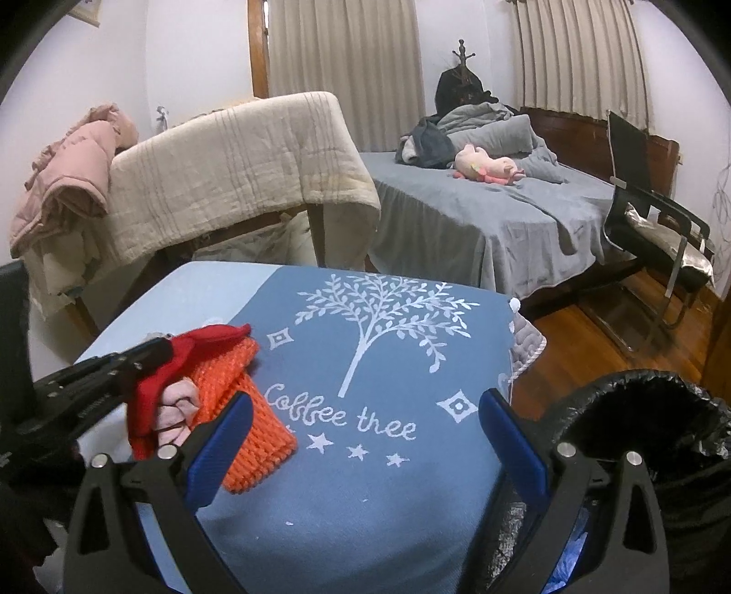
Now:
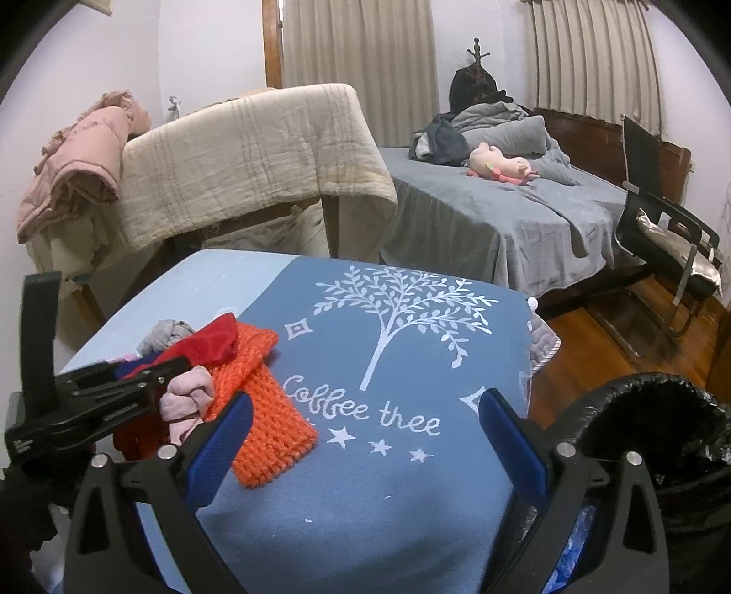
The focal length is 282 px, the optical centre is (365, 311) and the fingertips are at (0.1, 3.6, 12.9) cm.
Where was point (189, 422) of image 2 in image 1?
[176, 431]
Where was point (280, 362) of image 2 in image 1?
[262, 371]
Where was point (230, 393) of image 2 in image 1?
[214, 402]
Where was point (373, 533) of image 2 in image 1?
[352, 534]
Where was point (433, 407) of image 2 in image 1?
[410, 412]
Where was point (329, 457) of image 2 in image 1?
[309, 462]
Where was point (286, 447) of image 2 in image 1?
[266, 453]
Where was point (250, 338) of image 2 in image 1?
[232, 348]
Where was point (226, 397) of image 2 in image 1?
[210, 406]
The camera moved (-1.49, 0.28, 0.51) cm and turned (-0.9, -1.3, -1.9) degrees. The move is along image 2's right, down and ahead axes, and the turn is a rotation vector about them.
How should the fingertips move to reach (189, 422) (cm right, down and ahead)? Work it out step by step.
In image 1: (176, 431)
Lens distortion: too large to triangulate
Depth by eye ≈ 16.0 cm
Right of the camera ≈ -12.5 cm
Down from the camera ≈ 7.9 cm
From the fingertips = (right, down, depth) − fingertips = (-12.5, 7.9, 16.0) − (0.1, 3.6, 12.9) = (-12.6, 4.3, 3.1) cm
If I closed now, would that point be between the fingertips? no
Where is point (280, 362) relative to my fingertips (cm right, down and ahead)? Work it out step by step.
In image 1: (262, 371)
Lens distortion: too large to triangulate
Depth by eye ≈ 24.8 cm
Right of the camera ≈ -7.8 cm
Down from the camera ≈ 4.7 cm
From the fingertips = (right, down, depth) − fingertips = (-7.8, 4.7, 24.8) − (0.1, 3.6, 12.9) = (-7.9, 1.1, 11.9) cm
If I closed now, would that point be between the fingertips? no
